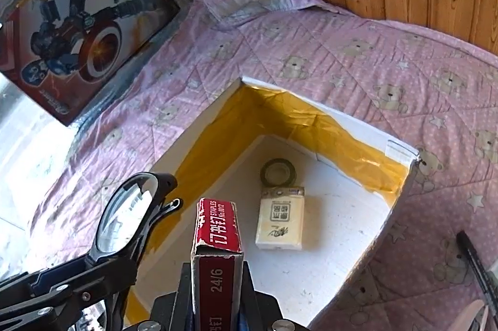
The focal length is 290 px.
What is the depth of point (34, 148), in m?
0.70
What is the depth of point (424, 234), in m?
0.28
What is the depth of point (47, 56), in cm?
58.4
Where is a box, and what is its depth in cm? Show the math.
Position in the image: (215, 252)
Opposite edges: (192, 289), (239, 293)
Apparent size = √((239 - 192)² + (293 - 289)²) = 47 px
Real size ≈ 1.4 cm
Depth = focal length × real size / apparent size = 290 × 1.4 / 47 = 8.6 cm
